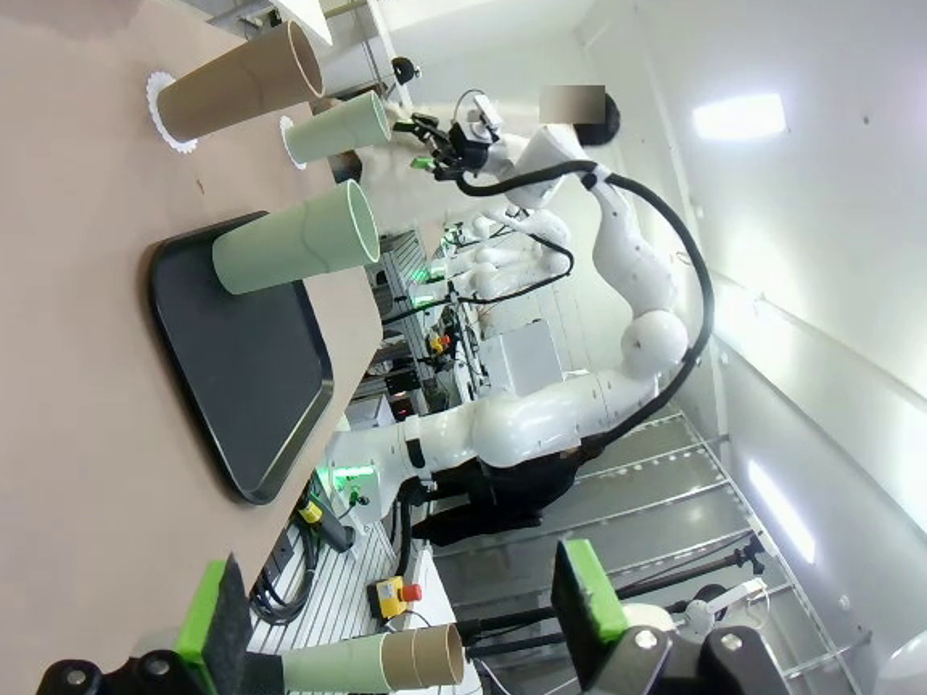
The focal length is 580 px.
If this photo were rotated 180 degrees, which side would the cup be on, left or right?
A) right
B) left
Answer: A) right
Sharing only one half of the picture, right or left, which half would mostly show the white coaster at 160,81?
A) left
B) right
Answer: A) left
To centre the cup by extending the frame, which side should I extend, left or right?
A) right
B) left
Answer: B) left
